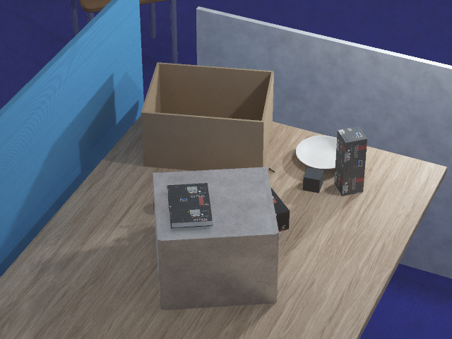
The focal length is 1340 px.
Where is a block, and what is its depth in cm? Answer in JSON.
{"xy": [313, 180], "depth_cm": 434.0}
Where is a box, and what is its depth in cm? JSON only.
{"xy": [350, 161], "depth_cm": 427.3}
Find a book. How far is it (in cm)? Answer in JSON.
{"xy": [189, 205], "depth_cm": 386.0}
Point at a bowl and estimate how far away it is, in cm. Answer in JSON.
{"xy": [318, 152], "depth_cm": 453.4}
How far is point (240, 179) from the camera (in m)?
3.99
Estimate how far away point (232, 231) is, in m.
3.80
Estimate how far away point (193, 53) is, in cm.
645.3
